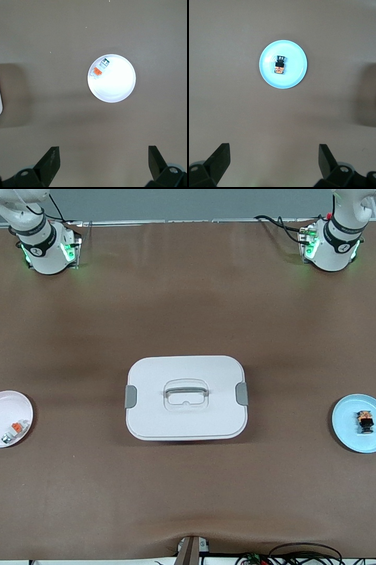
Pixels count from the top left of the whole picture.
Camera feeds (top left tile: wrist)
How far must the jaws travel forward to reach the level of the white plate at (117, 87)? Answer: 44.2 cm
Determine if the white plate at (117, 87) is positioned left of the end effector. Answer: No
